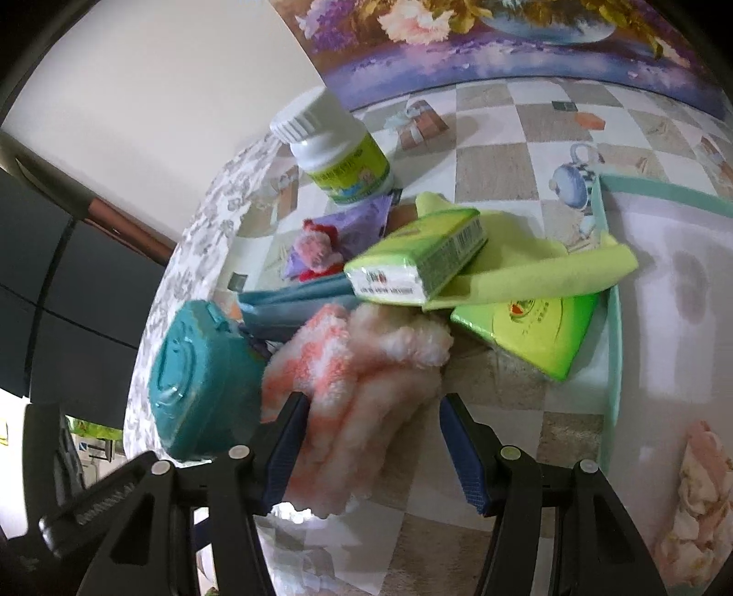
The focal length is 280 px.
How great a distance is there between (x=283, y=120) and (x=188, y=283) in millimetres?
322

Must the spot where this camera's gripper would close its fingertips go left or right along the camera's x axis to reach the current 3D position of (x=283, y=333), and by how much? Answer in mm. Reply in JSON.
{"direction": "left", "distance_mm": 46}

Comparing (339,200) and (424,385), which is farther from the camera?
(339,200)

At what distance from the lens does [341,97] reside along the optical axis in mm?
299

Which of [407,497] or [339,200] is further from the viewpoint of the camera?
[339,200]

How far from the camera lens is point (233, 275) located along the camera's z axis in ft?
0.920

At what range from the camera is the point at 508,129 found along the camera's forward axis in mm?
181

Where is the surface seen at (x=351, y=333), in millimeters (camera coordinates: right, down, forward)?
(-8, 4, 118)

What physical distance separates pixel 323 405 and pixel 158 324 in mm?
457

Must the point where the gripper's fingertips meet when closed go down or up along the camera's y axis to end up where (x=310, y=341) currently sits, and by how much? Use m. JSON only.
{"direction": "up", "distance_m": 0.029}

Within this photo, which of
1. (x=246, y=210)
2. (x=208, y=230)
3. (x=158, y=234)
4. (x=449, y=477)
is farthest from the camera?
(x=158, y=234)

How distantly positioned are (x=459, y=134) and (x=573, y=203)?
126mm

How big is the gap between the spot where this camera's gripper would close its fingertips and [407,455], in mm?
42

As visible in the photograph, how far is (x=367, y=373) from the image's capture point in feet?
0.377

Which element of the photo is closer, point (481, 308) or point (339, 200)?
point (481, 308)

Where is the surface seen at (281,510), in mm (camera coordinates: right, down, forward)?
(-66, 136, 165)

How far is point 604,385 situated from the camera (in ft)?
0.338

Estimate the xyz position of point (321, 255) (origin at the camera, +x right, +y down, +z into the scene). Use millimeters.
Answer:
(-30, -41, 163)

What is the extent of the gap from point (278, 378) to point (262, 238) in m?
0.213

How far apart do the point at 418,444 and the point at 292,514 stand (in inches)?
4.25

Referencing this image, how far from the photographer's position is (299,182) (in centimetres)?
29.6

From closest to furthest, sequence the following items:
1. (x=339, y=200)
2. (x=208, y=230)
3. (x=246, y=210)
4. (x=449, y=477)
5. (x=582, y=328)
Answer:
1. (x=582, y=328)
2. (x=449, y=477)
3. (x=339, y=200)
4. (x=246, y=210)
5. (x=208, y=230)

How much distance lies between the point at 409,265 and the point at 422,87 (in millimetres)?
318

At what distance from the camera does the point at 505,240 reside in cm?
13.5

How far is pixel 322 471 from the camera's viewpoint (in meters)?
0.108

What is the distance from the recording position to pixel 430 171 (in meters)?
0.205

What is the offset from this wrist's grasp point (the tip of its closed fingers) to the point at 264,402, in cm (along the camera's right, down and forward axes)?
(-5.4, 0.3, 0.1)
